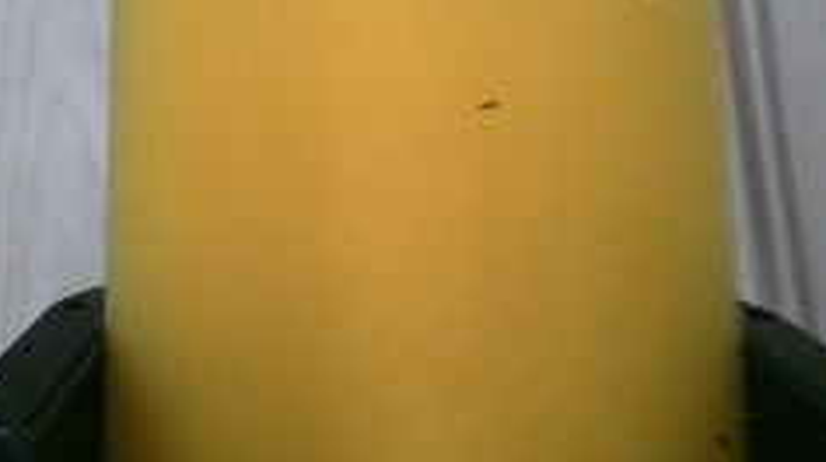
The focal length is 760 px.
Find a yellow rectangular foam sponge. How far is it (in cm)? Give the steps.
Pixel: (425, 288)
Edge pixels: (110, 287), (733, 287)
Size in pixels = 733 - 110 = 623 px
Real size ≈ 6.7 cm
Depth = focal length × real size / size in pixels = 760 × 6.7 / 623 = 8.2 cm
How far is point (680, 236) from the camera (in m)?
0.081
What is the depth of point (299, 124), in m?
0.080
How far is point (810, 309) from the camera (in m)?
0.159
